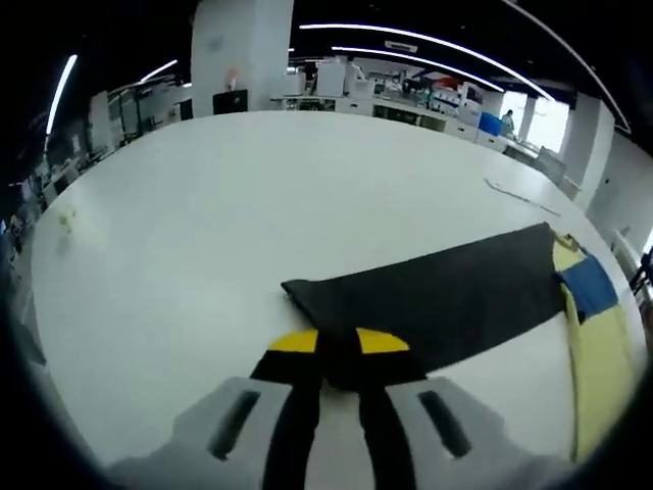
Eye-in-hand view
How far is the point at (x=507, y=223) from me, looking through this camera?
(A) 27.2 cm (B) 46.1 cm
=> A
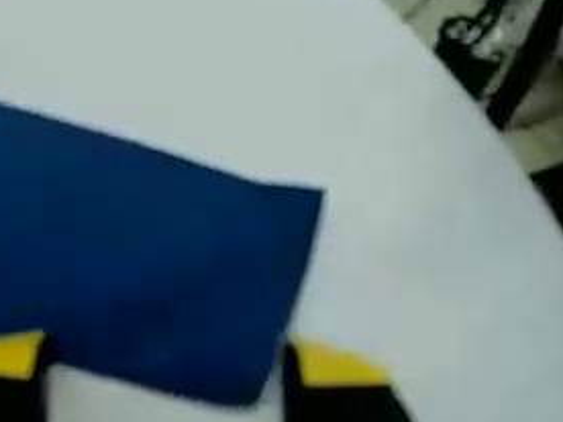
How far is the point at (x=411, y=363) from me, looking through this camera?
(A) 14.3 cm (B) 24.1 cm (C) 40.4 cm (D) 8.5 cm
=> A
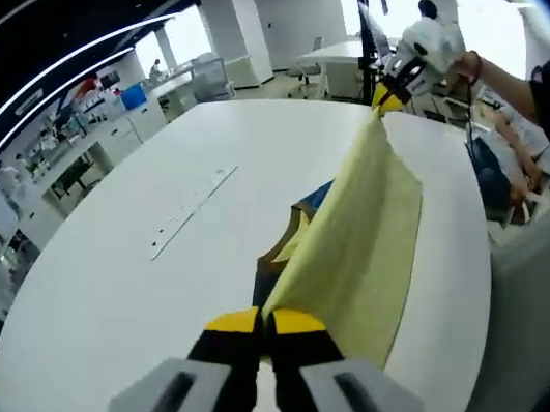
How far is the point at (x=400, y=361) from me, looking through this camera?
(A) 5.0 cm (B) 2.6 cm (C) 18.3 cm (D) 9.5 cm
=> C
